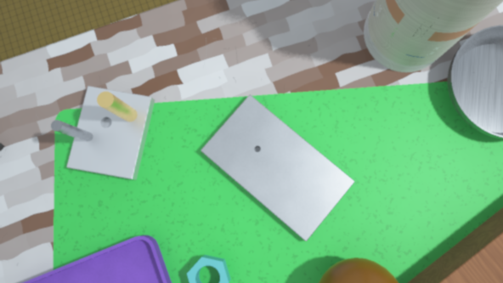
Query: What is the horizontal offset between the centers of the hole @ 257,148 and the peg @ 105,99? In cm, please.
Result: 9.8 cm
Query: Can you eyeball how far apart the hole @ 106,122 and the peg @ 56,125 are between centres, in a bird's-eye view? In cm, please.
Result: 1.7 cm
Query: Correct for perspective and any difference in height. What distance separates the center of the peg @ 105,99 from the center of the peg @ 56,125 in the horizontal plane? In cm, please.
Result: 3.4 cm
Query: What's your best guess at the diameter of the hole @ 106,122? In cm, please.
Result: 0.8 cm
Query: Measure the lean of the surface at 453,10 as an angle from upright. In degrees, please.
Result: 0°
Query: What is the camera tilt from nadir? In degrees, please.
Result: 9°
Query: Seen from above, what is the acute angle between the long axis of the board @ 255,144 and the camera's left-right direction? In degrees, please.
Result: 41°
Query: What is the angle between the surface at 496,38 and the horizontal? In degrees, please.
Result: 57°
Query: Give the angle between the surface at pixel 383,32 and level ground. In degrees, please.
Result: 90°
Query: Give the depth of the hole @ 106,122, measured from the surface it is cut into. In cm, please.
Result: 0.5 cm
